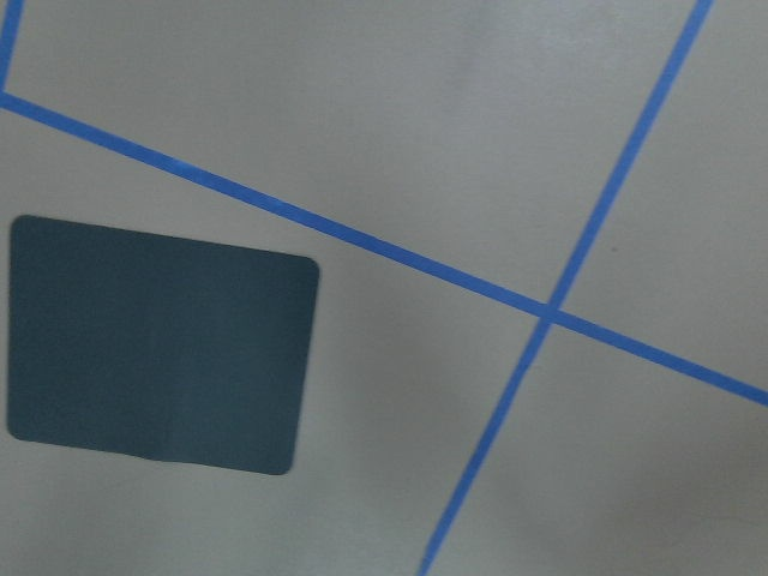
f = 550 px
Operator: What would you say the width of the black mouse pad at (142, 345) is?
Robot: approximately 20.8 cm
